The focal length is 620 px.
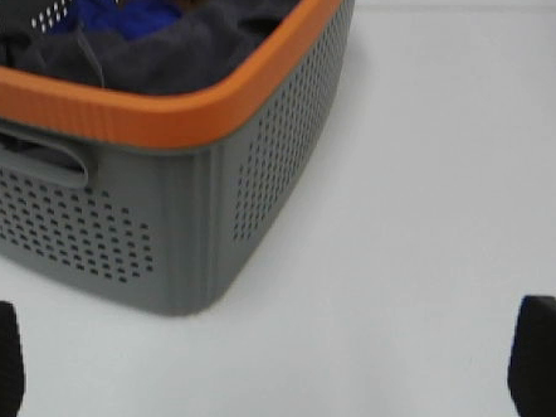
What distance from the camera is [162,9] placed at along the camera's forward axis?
0.557 metres

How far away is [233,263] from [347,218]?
118 mm

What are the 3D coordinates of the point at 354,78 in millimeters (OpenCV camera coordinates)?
(79, -135, 641)

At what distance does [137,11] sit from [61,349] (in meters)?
0.302

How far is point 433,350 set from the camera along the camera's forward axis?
0.435 metres

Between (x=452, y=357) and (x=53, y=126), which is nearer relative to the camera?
(x=53, y=126)

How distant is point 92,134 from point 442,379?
0.909 feet

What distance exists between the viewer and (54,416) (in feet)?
1.268

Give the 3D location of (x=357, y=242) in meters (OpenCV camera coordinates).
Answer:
(0.063, 0.027, 0.494)

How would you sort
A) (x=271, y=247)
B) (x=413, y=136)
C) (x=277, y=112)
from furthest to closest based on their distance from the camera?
(x=413, y=136), (x=271, y=247), (x=277, y=112)

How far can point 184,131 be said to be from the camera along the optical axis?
290mm

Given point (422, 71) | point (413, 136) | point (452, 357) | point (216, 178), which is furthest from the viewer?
point (422, 71)

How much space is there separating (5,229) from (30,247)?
0.020 meters

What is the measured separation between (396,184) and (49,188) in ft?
0.983

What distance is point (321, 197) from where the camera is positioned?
1.720 ft

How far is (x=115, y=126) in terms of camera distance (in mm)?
288

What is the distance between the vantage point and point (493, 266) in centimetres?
48.8

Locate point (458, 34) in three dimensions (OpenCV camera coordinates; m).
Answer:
(0.207, -0.199, 0.710)

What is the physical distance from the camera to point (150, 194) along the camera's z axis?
1.088 feet

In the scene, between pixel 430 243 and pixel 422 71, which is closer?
pixel 430 243

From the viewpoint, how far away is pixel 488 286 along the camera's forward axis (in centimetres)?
47.5

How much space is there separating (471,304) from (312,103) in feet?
0.619

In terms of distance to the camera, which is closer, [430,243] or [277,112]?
[277,112]
